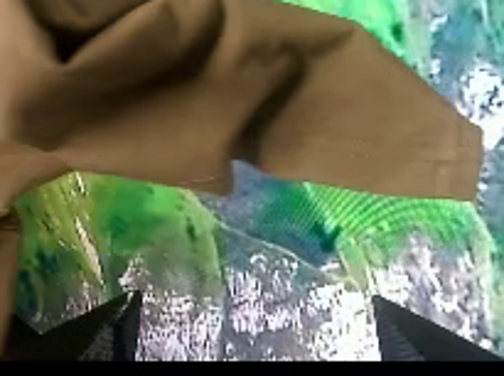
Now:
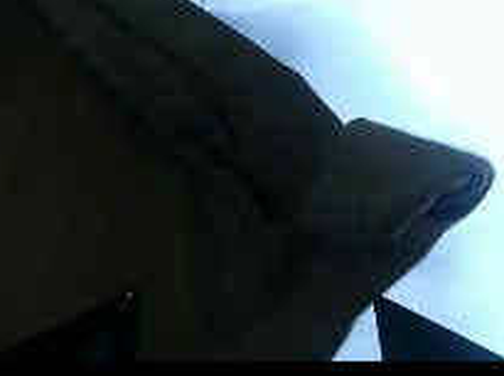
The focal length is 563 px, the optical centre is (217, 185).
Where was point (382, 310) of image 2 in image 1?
on the gripper
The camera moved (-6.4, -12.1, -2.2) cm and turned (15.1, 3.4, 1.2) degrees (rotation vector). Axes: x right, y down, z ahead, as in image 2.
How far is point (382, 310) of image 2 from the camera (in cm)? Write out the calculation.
Match in image 1: it moves with the camera, so can't triangulate
Depth by eye ≈ 18.3 cm
